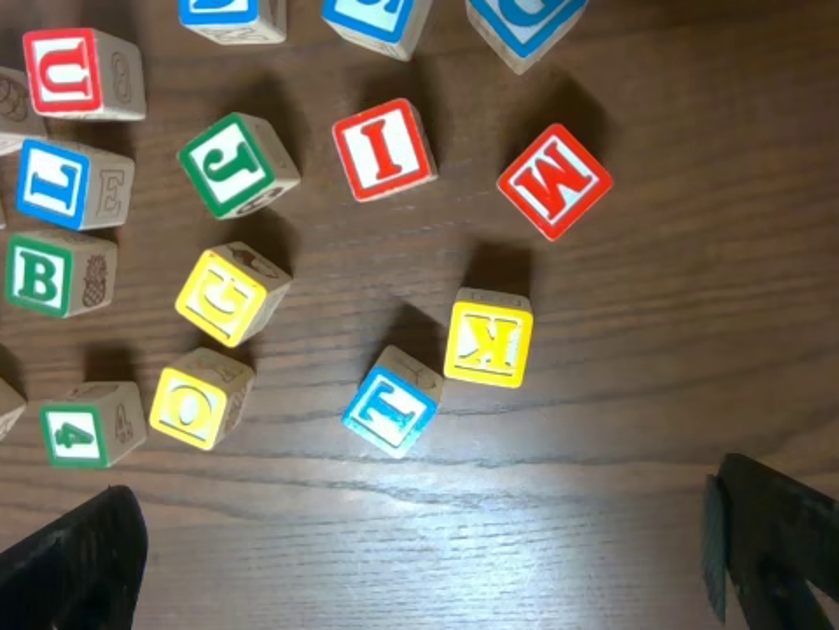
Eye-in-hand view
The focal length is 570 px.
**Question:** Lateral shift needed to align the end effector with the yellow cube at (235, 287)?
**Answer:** Left 7.0 centimeters

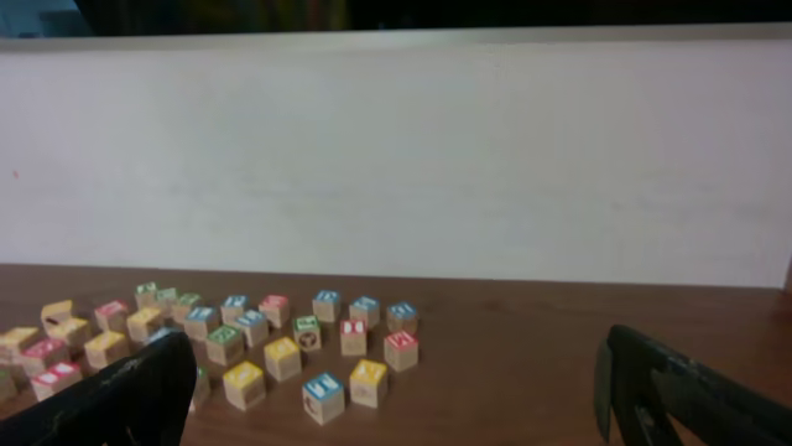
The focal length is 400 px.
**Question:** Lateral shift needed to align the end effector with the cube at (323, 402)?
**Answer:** Left 6.6 centimeters

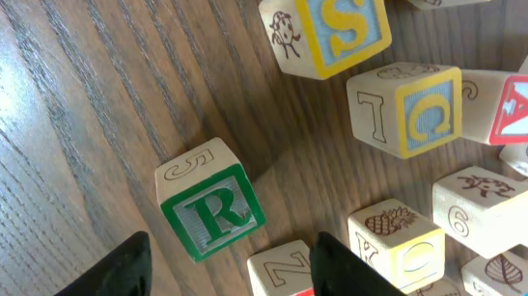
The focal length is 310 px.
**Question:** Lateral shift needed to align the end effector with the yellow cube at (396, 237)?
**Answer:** Right 7.5 centimeters

